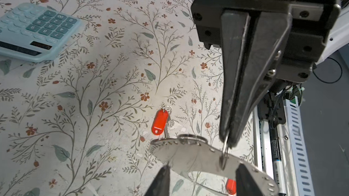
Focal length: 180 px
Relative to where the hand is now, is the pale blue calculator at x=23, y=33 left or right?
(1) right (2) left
(2) left

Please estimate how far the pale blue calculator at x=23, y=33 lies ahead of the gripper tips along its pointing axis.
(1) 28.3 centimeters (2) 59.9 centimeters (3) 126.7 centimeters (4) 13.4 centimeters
(1) 28.3 centimeters

